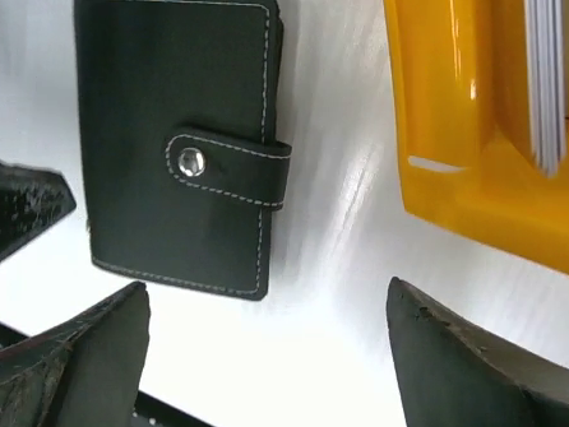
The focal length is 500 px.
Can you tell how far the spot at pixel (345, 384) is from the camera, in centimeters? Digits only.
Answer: 20
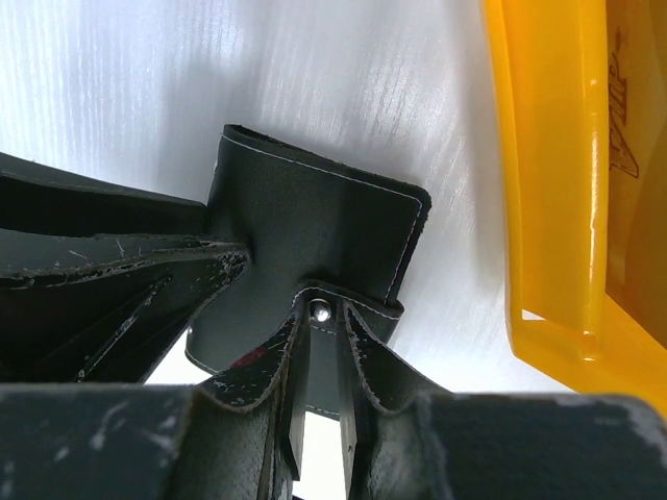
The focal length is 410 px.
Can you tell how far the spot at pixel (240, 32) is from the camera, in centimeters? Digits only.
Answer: 14
